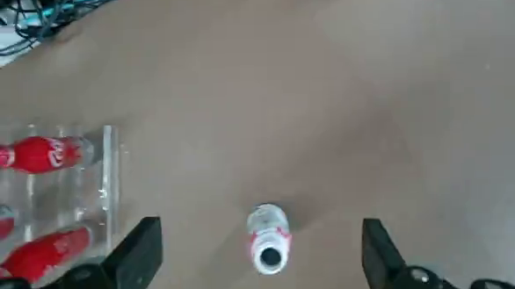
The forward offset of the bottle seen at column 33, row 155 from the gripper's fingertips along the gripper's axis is 269 millimetres.
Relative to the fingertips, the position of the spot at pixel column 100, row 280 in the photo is lower.
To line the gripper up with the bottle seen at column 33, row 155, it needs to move 316 millimetres left.
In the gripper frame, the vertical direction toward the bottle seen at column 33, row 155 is down.
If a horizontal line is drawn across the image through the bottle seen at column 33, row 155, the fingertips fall below it.
